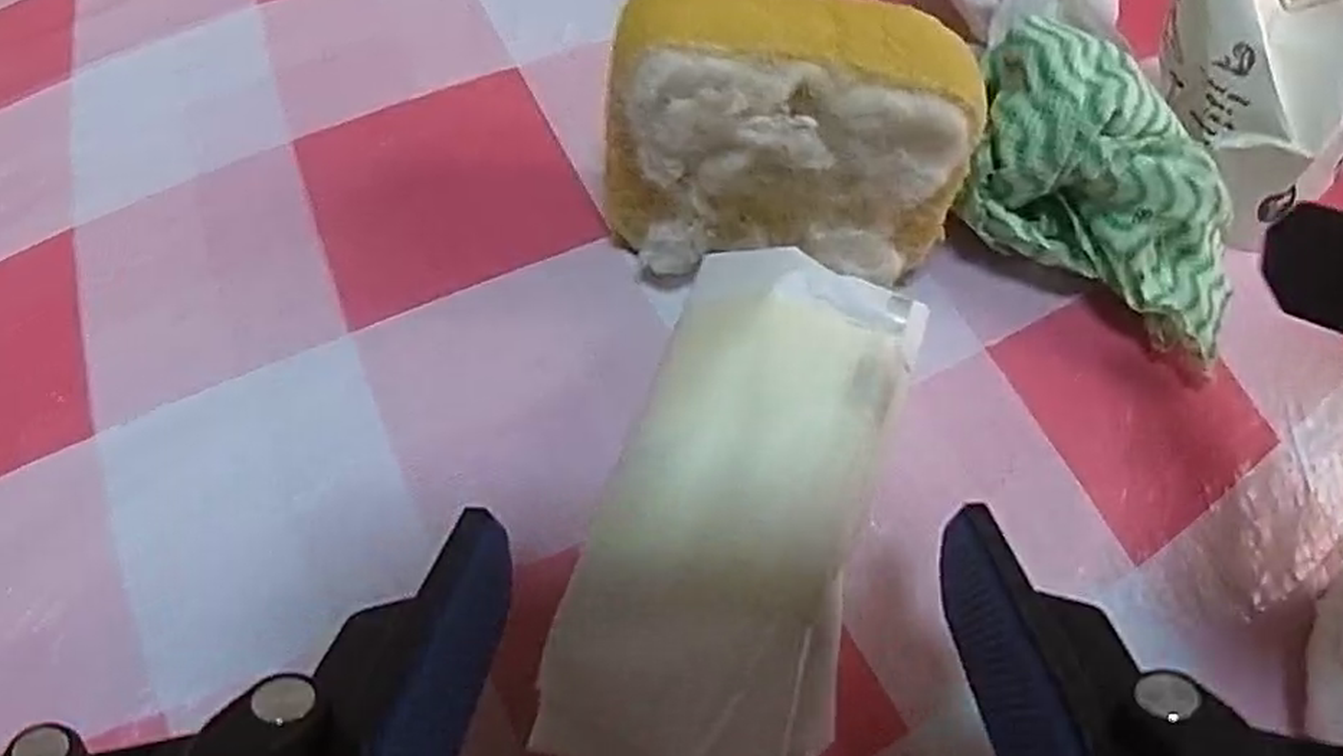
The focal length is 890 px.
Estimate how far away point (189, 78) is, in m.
0.192
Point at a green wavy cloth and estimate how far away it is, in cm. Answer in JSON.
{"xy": [1093, 182], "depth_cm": 16.7}
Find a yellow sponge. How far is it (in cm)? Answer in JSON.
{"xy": [790, 124], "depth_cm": 14.1}
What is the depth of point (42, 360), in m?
0.146
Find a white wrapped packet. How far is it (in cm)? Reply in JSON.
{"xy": [747, 498], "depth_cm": 12.8}
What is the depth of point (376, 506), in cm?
14.5
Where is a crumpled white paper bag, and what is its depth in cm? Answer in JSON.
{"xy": [1265, 81], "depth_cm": 17.6}
